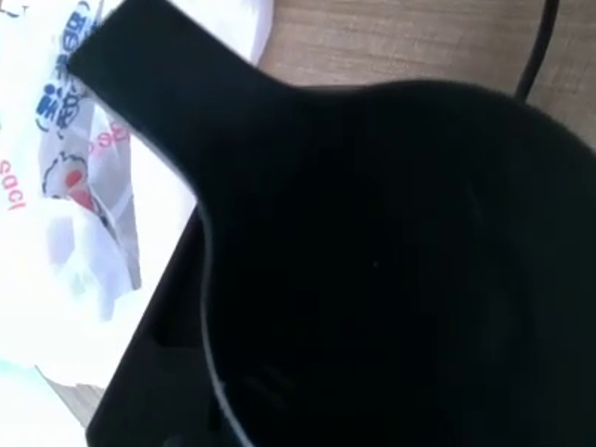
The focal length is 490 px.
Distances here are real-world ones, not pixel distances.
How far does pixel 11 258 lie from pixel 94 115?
4.84 inches

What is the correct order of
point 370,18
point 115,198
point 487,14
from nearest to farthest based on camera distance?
point 487,14 < point 370,18 < point 115,198

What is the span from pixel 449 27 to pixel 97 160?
0.796ft

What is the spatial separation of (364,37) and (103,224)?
20.7 cm

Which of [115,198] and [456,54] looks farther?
[115,198]

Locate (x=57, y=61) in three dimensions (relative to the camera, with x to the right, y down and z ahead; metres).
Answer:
(-0.198, -0.133, 0.388)

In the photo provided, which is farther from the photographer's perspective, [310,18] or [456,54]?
[310,18]

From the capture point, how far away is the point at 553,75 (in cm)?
19.6

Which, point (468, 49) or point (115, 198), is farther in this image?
point (115, 198)

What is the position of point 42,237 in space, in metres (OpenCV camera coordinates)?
(-0.188, 0.010, 0.348)

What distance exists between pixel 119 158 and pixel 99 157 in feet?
0.050

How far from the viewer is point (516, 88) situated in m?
0.200

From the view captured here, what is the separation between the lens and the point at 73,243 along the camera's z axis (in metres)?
0.335

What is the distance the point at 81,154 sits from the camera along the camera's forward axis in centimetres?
37.0

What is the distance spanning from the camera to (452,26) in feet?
0.737

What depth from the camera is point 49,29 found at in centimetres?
37.1

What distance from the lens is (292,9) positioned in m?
0.281

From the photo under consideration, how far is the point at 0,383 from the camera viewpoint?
64.12 inches

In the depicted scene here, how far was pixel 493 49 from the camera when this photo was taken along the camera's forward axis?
212 millimetres

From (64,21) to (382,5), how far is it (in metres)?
0.262

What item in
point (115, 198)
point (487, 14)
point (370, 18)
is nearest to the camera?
point (487, 14)

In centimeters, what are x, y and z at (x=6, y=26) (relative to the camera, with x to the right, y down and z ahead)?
(-22.5, -15.3, 36.2)

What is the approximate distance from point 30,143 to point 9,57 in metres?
0.068
